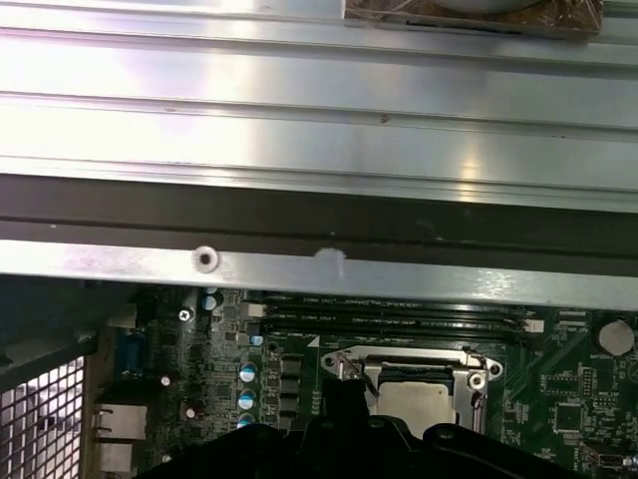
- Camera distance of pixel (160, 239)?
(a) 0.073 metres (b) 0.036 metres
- (a)
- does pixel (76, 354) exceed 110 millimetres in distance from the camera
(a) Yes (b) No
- (a)
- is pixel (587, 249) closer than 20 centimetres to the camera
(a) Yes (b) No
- (a)
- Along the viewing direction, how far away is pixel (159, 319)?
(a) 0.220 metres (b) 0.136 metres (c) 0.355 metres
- (a)
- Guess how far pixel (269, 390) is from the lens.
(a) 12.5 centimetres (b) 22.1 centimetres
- (b)
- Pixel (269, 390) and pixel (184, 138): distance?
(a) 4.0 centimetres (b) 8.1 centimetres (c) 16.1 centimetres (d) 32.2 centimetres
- (c)
